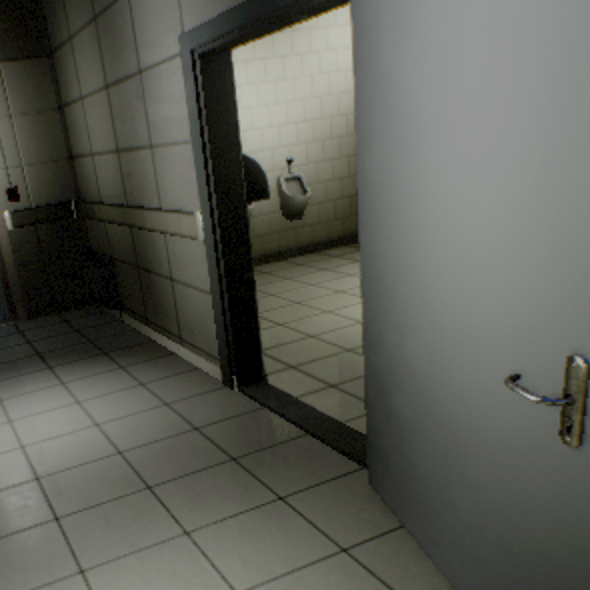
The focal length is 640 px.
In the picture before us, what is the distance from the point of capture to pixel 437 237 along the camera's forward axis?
2142mm

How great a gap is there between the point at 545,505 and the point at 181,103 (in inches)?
132

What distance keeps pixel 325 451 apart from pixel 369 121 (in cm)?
171

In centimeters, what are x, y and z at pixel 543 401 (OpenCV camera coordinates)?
(56, 26, 158)

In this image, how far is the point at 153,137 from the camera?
4765mm

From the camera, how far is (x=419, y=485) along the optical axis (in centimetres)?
248

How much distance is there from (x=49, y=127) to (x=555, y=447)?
649 cm

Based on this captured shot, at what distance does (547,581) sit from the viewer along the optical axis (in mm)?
1755

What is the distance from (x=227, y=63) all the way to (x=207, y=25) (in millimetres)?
325

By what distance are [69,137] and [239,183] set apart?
11.3 feet

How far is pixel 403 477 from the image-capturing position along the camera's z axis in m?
2.62

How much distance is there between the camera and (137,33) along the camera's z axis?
15.1 ft

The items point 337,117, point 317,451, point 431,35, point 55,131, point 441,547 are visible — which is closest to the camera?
point 431,35

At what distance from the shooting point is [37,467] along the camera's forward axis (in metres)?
3.45

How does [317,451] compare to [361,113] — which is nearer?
[361,113]

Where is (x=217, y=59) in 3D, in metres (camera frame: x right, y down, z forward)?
(-0.48, -1.31, 3.94)

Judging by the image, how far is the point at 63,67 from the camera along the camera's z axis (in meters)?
6.36

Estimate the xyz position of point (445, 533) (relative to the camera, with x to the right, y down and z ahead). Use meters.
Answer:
(0.53, 0.86, 2.31)

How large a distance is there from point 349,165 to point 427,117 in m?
6.97

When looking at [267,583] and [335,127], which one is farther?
[335,127]

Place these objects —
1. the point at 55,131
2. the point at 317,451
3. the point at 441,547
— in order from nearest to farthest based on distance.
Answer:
the point at 441,547 < the point at 317,451 < the point at 55,131

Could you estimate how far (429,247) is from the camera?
220 cm
